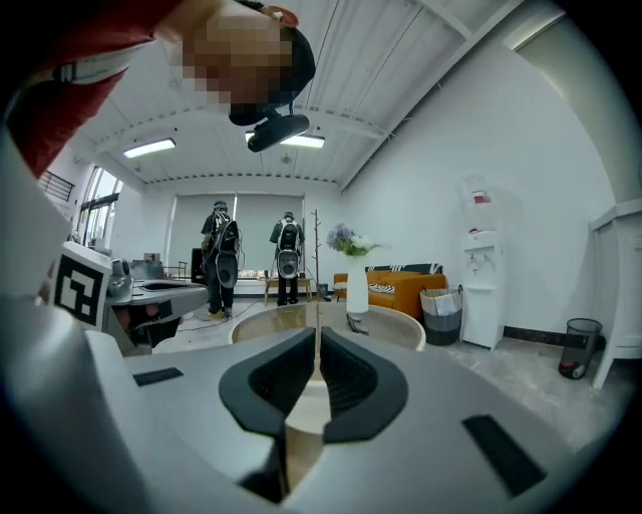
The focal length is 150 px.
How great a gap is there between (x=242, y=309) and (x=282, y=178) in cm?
309.1

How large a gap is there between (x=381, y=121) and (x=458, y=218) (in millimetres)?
1910

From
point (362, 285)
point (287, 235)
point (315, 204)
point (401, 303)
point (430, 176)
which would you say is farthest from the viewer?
point (315, 204)

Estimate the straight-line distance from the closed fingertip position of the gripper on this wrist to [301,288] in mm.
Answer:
3410

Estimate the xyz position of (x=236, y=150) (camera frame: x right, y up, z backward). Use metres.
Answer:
(-1.599, 1.979, -2.346)

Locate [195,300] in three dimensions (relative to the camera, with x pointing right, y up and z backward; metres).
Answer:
(-0.148, -0.055, -0.145)

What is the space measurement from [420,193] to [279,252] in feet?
7.230

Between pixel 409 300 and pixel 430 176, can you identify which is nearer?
pixel 409 300

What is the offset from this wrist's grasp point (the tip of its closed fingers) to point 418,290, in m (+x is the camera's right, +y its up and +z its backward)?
(0.900, -0.281, -1.109)

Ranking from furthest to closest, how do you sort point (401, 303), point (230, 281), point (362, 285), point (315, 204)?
point (315, 204) > point (230, 281) > point (401, 303) > point (362, 285)

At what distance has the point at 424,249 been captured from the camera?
5.280 feet

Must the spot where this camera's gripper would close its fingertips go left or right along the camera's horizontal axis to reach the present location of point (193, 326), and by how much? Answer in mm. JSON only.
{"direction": "left", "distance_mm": 1388}

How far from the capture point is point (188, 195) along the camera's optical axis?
301.0cm

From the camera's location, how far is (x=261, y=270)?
11.224ft

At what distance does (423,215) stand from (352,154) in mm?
1977

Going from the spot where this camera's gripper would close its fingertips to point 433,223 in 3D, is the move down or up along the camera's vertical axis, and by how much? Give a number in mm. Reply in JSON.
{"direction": "up", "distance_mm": 400}

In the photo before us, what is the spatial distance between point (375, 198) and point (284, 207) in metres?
2.182

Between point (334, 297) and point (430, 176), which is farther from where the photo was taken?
point (334, 297)

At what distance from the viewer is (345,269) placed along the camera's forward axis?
361.3 cm

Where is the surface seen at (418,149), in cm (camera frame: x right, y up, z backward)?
(128.1, 136.1, -153.4)

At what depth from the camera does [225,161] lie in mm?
2600

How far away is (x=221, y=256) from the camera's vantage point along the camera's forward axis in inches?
69.25

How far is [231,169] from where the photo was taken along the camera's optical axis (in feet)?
9.554

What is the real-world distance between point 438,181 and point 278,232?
233.6cm

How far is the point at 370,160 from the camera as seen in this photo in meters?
2.644

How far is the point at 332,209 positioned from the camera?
12.312 ft
